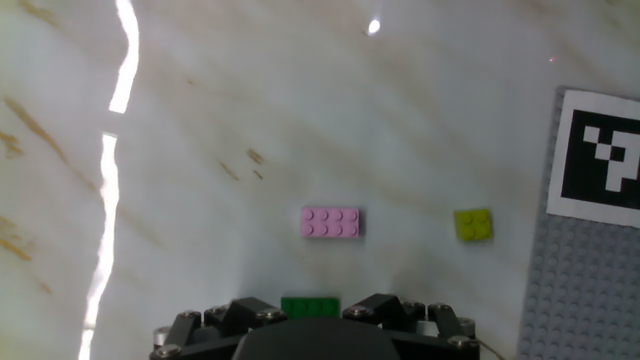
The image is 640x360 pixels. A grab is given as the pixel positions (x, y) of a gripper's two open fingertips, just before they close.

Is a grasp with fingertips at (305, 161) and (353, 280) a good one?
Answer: Yes

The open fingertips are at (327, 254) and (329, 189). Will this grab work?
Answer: Yes

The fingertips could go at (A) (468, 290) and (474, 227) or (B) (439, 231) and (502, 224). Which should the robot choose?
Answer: B

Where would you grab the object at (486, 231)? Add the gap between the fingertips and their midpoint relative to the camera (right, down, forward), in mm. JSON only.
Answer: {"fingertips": [[465, 176], [476, 272]], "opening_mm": 54, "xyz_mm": [83, 27, 255]}

